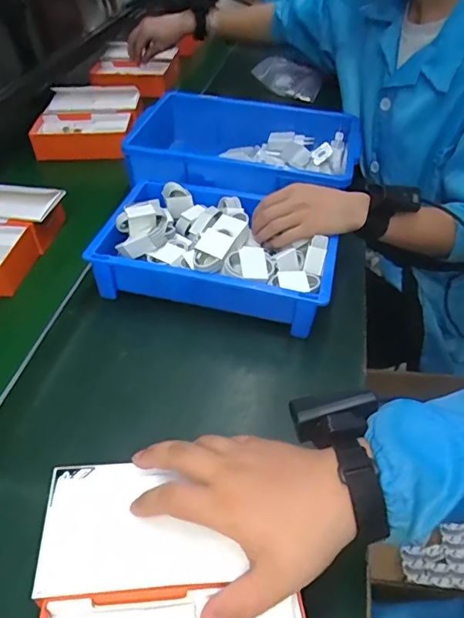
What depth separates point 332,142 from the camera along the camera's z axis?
2.973 ft

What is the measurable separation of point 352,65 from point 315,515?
0.790 meters

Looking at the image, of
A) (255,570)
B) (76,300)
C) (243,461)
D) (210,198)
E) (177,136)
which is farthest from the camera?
(177,136)

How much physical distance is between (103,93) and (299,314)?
0.708m

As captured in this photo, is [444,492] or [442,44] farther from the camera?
[442,44]

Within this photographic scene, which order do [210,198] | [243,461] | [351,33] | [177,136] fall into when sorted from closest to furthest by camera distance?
[243,461], [210,198], [351,33], [177,136]

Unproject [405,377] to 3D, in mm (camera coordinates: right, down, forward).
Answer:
(290, 114, 787)

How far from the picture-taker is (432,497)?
0.328m

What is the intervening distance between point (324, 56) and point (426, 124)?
1.220ft

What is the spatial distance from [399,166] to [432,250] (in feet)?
0.613

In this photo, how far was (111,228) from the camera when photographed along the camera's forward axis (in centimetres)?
61.6

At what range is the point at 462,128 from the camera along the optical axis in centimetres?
67.1

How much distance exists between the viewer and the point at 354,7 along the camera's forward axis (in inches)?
31.21

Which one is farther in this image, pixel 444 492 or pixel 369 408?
pixel 369 408

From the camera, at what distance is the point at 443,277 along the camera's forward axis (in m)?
0.907

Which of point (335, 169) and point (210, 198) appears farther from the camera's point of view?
point (335, 169)

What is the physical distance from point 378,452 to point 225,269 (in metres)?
0.299

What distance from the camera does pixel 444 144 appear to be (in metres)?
0.702

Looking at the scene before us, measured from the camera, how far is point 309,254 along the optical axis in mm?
617

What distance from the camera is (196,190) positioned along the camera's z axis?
72.1cm

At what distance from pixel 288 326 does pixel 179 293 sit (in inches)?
5.71

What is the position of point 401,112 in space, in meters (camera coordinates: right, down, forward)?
(0.271, -0.314, 0.753)

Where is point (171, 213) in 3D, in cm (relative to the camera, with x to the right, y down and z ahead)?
(-9.2, -14.5, 71.4)
